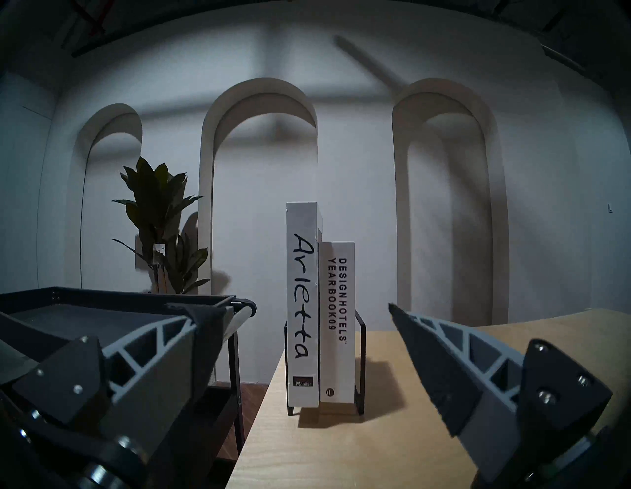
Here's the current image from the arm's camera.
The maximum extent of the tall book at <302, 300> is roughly 11 inches.
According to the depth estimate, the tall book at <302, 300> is 12 inches from the camera.
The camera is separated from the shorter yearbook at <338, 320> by 12 inches.
